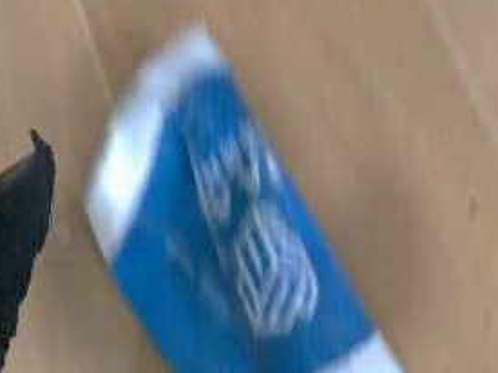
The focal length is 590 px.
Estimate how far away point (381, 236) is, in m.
0.243
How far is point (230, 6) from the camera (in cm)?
26.4
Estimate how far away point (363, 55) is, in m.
0.261
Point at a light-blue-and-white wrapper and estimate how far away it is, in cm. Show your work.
Position in the image: (225, 268)
Endpoints: (157, 345), (329, 246)
Size in pixels = √((329 − 157)² + (345 − 246)²) = 198 px
Actual size ≈ 6.7 cm
Depth = focal length × actual size ÷ size in pixels = 590 × 6.7 ÷ 198 = 20.0 cm
